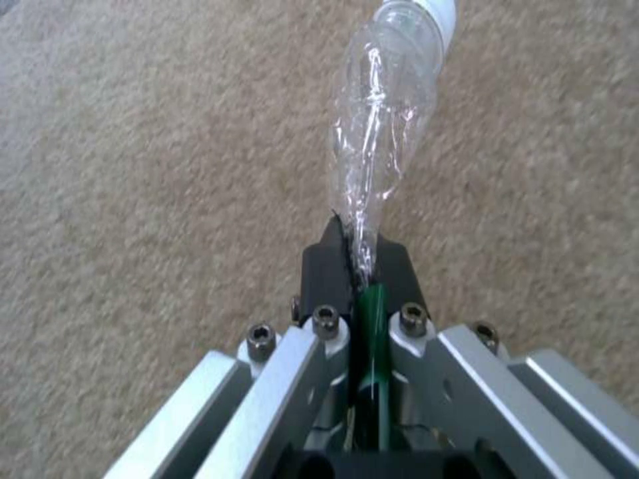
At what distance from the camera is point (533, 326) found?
114 mm

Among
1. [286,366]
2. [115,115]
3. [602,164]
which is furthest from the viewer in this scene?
[115,115]

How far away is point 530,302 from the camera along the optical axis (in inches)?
4.58

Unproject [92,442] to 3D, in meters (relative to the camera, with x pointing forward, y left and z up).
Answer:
(0.132, 0.095, -0.064)

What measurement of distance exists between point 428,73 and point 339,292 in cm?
8.6

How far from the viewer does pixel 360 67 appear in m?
0.135

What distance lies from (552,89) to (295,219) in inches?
4.72

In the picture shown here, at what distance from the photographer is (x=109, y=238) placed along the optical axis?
166mm

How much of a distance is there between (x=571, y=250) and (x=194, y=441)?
0.134 m

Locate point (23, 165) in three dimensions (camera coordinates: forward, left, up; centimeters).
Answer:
(20.1, 18.8, 3.5)

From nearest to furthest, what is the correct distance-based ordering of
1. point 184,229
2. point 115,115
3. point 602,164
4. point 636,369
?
1. point 636,369
2. point 602,164
3. point 184,229
4. point 115,115

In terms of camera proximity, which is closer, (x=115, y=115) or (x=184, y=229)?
(x=184, y=229)

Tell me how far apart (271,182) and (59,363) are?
11.8 centimetres

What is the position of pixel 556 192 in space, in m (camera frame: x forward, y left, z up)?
(0.125, -0.093, 0.013)

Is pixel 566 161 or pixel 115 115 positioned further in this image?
pixel 115 115

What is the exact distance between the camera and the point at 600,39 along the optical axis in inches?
5.45

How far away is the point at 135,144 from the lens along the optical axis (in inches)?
7.24

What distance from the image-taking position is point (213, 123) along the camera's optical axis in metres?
0.176

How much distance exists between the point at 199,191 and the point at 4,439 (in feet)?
0.383

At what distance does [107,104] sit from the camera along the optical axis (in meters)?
0.202

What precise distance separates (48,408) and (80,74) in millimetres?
168

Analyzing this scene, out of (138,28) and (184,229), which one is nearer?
(184,229)

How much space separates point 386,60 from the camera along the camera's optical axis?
0.436ft
